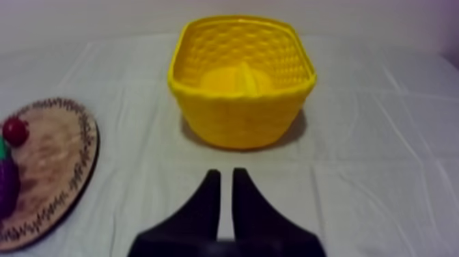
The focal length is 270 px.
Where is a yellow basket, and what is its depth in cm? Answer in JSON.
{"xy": [241, 76], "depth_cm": 47.0}
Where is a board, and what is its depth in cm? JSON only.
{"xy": [54, 158], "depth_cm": 33.3}
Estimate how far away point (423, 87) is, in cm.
49.4
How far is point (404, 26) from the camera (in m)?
0.586
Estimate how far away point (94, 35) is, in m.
0.587
